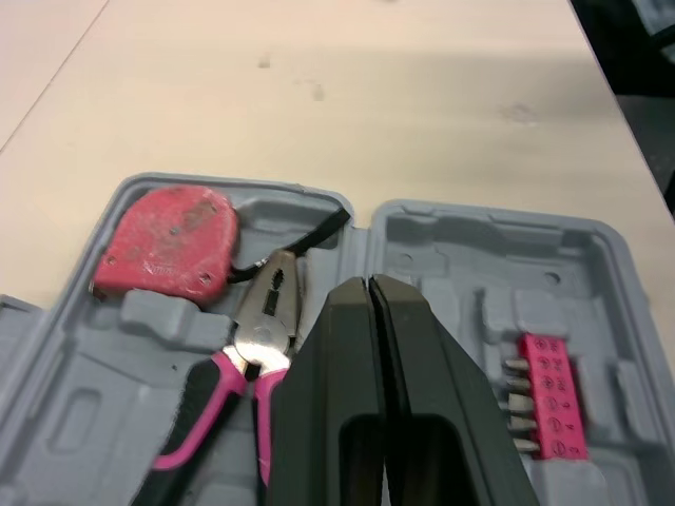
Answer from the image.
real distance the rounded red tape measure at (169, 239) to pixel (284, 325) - 67 mm
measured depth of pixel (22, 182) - 239 mm
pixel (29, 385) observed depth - 158 mm
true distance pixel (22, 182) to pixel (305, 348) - 252 mm
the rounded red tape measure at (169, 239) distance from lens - 189 mm
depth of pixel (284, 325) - 173 mm
